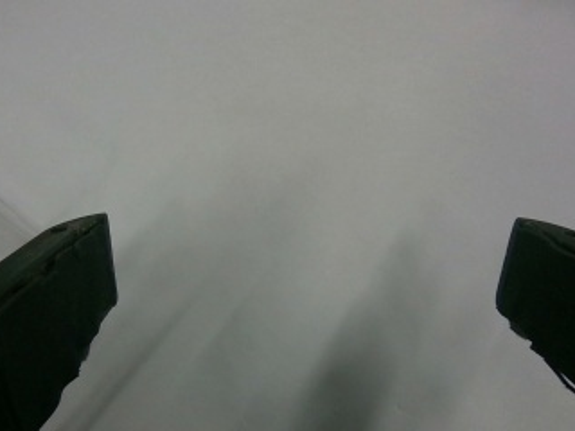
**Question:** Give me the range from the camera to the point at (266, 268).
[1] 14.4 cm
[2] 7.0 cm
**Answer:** 1

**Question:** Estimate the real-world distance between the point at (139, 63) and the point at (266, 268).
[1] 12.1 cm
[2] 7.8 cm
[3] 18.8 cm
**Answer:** 1

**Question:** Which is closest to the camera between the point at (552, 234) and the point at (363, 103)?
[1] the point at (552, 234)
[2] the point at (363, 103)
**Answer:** 1

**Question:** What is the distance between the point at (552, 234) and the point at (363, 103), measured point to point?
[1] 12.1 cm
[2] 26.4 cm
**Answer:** 1

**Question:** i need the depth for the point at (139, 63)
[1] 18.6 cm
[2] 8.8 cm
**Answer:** 1

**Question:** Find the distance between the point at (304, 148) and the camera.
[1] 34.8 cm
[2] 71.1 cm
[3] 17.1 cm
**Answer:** 3

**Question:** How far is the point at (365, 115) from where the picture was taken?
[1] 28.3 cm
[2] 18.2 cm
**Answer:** 2

